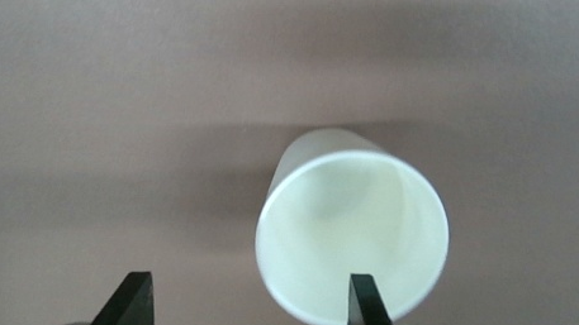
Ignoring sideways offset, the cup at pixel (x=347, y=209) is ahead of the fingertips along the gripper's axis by 112 mm.
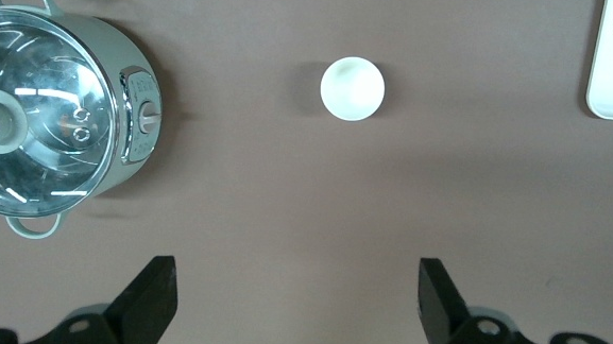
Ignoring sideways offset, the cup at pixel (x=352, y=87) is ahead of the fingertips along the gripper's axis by 356 mm.
